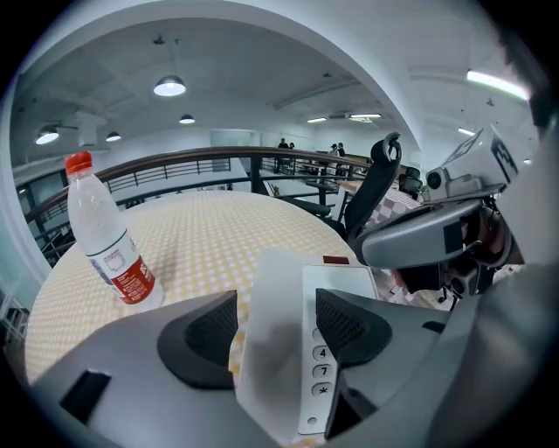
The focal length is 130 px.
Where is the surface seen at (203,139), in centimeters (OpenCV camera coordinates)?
(-331.9, -377.7, 475.0)

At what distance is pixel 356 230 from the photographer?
632 millimetres

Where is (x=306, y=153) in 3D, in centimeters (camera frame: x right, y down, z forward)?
(23.8, -61.8, 104.3)

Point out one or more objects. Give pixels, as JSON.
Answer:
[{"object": "handset", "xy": [269, 350]}]

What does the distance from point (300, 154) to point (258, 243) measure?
3.247 feet

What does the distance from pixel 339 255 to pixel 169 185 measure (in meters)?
6.816

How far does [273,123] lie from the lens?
547.8 centimetres

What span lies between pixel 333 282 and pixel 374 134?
22.310 feet

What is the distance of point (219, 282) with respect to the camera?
207mm

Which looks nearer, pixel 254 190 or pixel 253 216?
pixel 253 216

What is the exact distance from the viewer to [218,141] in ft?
16.900

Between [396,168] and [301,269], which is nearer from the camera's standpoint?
[301,269]

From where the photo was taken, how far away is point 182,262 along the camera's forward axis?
0.231 metres

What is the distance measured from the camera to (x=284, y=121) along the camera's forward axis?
5.555 meters

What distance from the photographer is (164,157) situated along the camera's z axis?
58.7 centimetres

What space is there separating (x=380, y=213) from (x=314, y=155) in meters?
0.747

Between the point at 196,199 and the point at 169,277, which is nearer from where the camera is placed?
the point at 169,277

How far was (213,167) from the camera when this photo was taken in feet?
18.354
